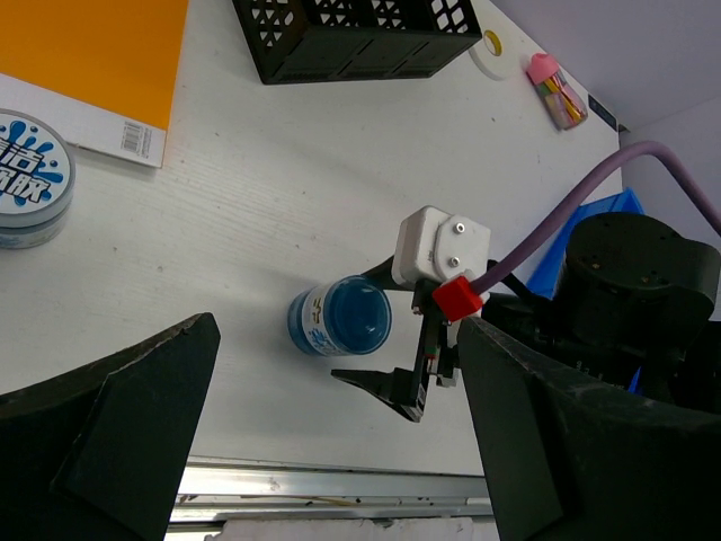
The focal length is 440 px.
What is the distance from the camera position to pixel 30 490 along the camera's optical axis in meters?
0.07

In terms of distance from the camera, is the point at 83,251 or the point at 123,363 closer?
the point at 123,363

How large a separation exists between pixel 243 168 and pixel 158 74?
0.10 meters

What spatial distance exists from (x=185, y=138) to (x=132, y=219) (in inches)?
3.38

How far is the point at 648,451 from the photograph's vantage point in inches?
2.08

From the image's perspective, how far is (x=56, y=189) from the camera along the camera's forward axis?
0.25m

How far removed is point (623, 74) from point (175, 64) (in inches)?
31.94

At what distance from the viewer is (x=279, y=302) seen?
0.40 metres

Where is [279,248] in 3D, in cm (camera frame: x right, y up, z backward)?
(-6.6, 2.4, -40.6)

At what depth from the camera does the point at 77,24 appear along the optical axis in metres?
0.34

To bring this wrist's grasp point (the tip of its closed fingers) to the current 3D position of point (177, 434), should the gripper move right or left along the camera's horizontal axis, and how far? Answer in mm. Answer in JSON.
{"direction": "left", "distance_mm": 42}

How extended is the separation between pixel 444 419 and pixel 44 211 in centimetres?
41.0

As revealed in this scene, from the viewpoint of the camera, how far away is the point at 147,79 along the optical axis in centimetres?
35.8

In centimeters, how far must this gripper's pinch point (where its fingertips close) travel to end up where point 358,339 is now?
19.6

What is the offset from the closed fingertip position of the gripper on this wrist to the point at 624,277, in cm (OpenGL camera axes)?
(13.7, 1.5, -6.3)

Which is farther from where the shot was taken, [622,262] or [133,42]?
[133,42]

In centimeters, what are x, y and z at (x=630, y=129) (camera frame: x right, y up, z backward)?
(60.1, 31.5, -94.4)

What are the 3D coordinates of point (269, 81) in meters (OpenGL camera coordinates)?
(-0.079, 0.186, -0.425)

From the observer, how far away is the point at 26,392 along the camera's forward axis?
0.08m

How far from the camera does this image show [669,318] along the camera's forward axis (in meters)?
0.22

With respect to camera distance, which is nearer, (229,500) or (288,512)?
(229,500)

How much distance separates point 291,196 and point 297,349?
144mm

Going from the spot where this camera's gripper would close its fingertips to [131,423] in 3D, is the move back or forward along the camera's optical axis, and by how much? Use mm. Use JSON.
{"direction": "back", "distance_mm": 55}

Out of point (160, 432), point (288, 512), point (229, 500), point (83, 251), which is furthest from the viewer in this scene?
point (288, 512)

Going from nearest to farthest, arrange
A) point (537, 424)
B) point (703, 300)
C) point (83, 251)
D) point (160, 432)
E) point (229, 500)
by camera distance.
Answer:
point (537, 424) < point (160, 432) < point (703, 300) < point (83, 251) < point (229, 500)

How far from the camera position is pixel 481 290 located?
21.7 cm

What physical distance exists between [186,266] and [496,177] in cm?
44.6
